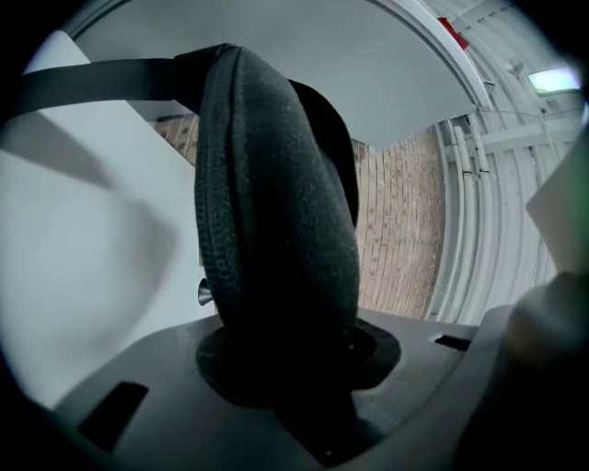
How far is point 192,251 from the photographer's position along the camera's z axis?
370mm

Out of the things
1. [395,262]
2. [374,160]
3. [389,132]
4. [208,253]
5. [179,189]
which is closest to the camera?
[208,253]

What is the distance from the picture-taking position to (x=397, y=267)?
78.5cm

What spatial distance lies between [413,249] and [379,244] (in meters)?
0.384

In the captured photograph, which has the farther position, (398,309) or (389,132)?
(398,309)

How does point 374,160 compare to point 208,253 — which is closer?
point 208,253

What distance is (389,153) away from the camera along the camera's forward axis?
703 millimetres

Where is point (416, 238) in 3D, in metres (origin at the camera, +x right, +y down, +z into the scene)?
(0.876, 0.032, 0.820)

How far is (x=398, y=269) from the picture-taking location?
2.599 feet

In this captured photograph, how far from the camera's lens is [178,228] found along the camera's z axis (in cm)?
28.7

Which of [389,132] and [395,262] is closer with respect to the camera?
[389,132]

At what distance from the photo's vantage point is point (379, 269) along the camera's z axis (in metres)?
0.743

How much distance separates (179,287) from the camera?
11.40 inches

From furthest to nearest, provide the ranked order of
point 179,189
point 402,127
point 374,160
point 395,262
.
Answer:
point 395,262 → point 374,160 → point 402,127 → point 179,189

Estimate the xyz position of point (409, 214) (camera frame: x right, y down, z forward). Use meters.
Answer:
(0.776, -0.133, 0.782)

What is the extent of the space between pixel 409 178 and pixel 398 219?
0.320 m

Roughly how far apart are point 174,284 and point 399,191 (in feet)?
3.739

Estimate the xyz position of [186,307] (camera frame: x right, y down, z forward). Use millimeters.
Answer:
(-311, 210, 309)

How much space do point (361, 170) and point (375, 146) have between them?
0.148 metres

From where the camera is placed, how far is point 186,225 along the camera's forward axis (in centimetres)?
32.8

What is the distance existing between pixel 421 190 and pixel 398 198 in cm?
33.7

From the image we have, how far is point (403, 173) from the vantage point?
742mm

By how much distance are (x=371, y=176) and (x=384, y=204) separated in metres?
0.180
